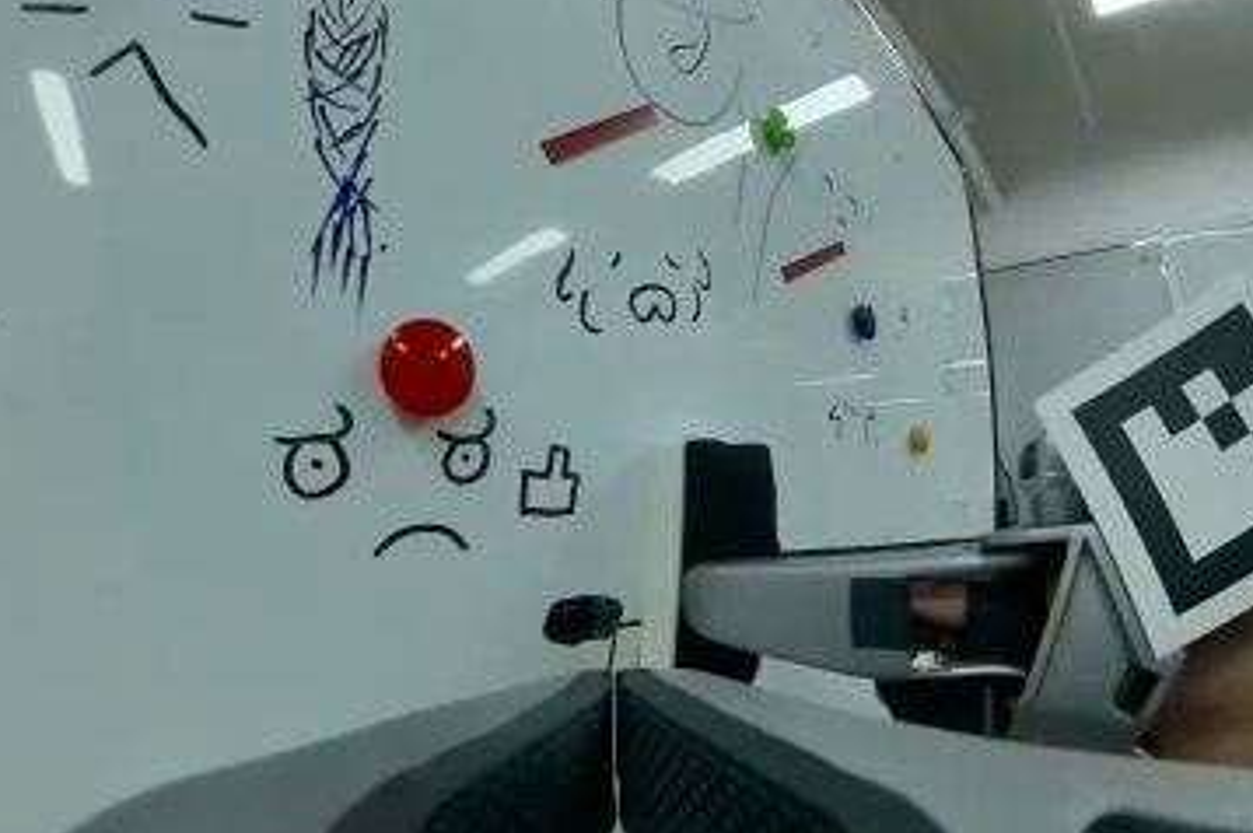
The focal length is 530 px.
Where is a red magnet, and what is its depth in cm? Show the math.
Location: (425, 362)
Edge pixels: (427, 320), (427, 418)
Apparent size = 418 - 320 = 98 px
Real size ≈ 2.9 cm
Depth = focal length · real size / apparent size = 530 · 2.9 / 98 = 15.7 cm
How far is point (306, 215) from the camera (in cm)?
13.6
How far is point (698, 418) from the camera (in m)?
0.240
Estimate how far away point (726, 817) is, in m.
0.071
